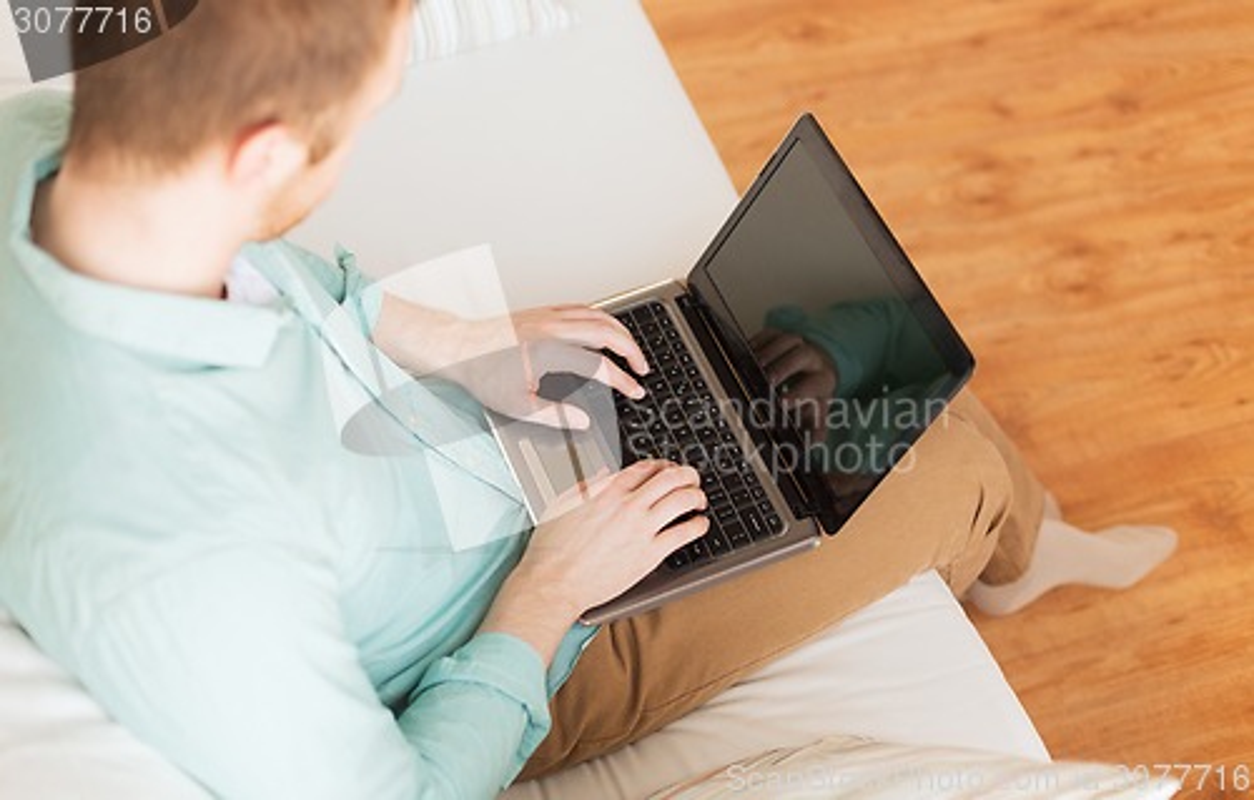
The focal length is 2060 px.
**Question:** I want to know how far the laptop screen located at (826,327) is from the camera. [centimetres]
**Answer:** 180

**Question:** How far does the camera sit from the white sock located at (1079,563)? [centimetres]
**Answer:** 219

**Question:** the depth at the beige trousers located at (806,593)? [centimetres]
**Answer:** 180

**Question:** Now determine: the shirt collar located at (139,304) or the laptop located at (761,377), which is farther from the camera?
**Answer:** laptop

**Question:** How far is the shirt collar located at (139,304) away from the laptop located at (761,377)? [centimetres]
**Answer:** 66

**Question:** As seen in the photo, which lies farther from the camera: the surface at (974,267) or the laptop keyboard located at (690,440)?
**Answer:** surface at (974,267)

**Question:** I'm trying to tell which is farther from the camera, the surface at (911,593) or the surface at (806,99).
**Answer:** surface at (806,99)

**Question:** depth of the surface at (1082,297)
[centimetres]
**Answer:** 248

